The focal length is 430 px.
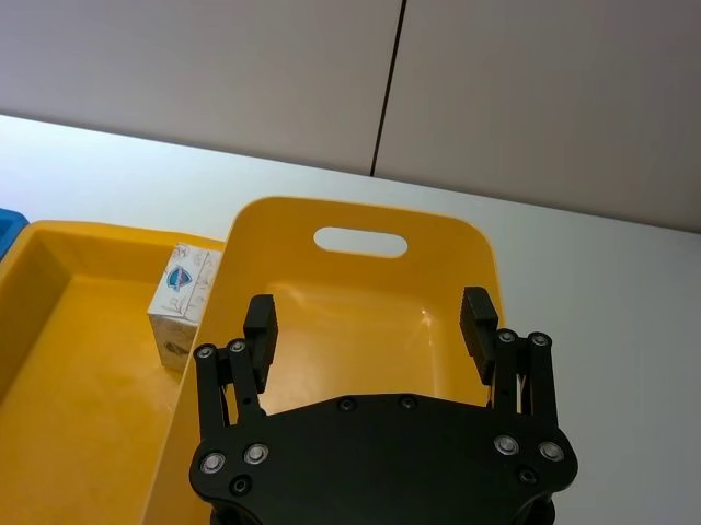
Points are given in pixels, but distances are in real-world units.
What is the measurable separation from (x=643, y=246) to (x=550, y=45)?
0.980ft

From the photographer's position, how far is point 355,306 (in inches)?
16.54

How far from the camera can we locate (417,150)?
0.49 m

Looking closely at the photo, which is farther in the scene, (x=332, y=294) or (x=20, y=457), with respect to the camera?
(x=332, y=294)

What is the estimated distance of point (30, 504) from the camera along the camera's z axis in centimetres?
29.7

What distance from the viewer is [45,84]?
19.14 inches

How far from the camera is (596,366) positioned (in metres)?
0.43

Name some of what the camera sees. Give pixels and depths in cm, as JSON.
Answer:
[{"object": "yellow basket", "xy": [438, 235], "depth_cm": 35.3}]

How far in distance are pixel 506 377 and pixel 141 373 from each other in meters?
0.31

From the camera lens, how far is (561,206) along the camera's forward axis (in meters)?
0.53

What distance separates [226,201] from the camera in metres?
0.48

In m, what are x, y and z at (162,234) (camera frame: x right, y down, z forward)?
(-0.155, -0.022, 0.351)

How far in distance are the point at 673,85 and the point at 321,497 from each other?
45.4cm

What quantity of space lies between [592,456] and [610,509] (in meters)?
0.04

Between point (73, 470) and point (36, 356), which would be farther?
point (36, 356)

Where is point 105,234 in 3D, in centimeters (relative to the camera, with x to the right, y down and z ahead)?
(-19.8, -2.1, 34.4)

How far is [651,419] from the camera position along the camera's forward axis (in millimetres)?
405

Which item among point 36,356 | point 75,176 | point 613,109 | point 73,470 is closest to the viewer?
point 73,470
